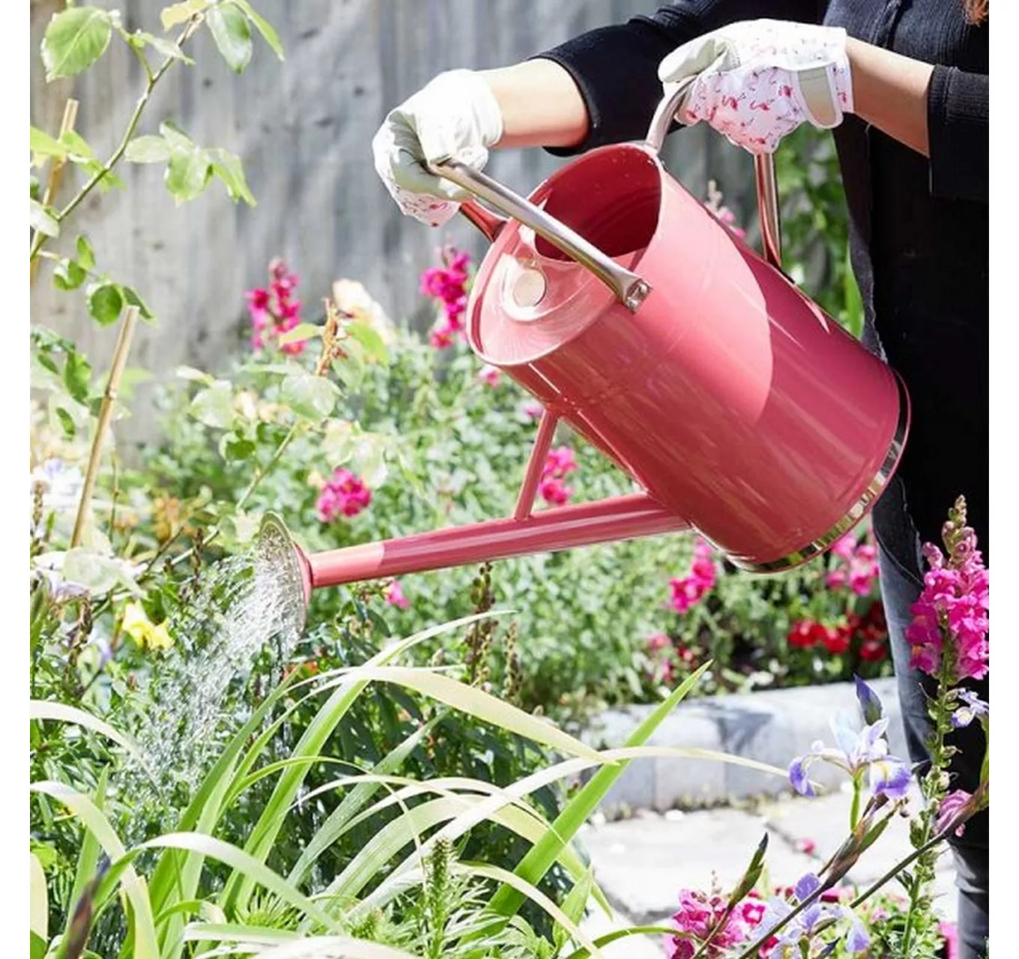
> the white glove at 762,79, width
Close to 10.0 cm.
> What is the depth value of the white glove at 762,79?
Close to 192.0 cm.
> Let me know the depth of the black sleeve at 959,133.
I'd estimate 188.5 cm.
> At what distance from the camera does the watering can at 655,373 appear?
About 185.6 cm.
